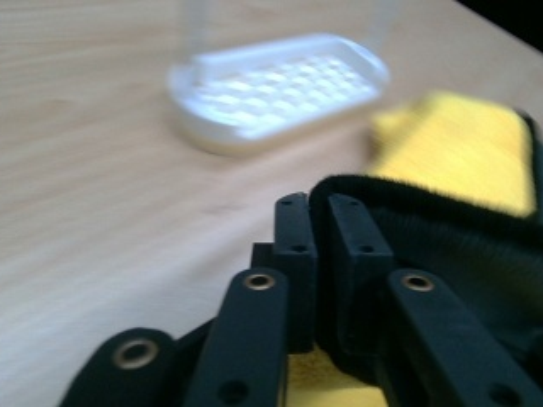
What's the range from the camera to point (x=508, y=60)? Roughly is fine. Close to 40 cm.
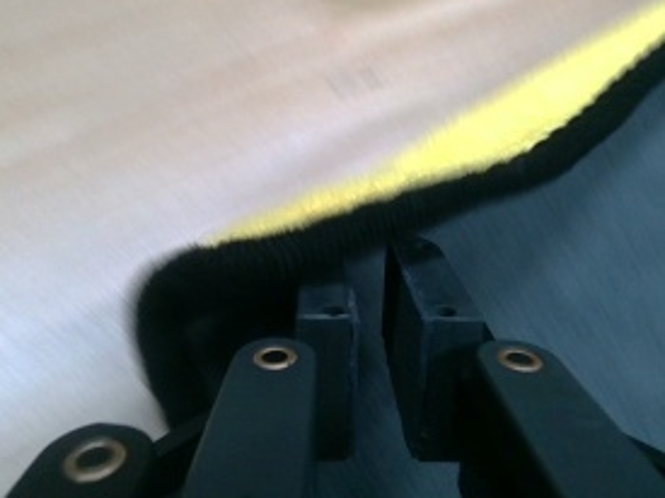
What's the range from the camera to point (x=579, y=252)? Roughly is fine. Close to 13 cm.
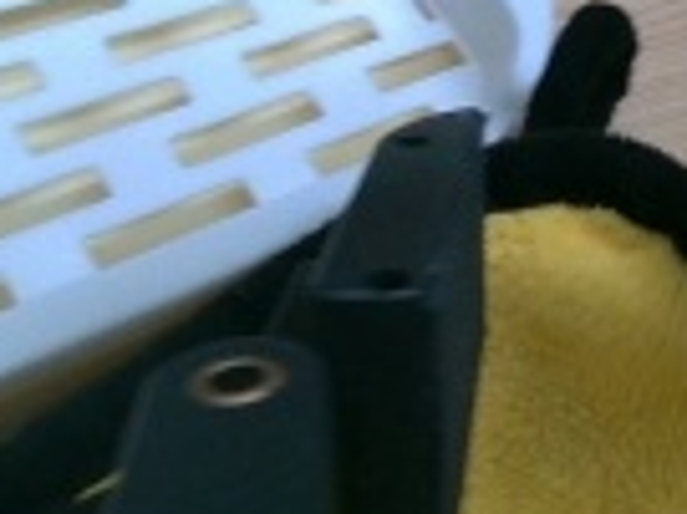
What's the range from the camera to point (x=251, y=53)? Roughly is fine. Close to 16 cm.
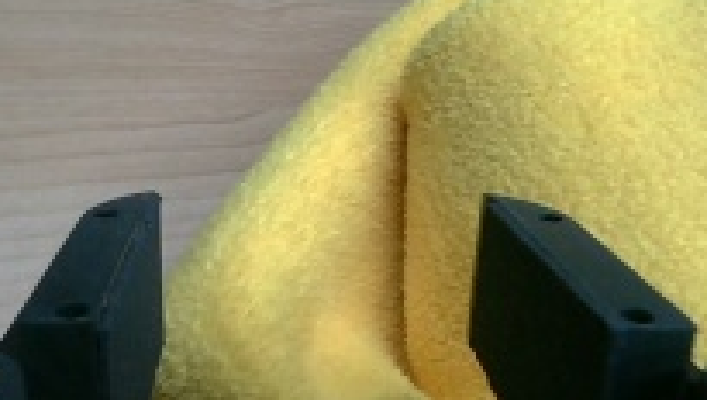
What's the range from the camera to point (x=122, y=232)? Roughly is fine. Close to 9 cm.
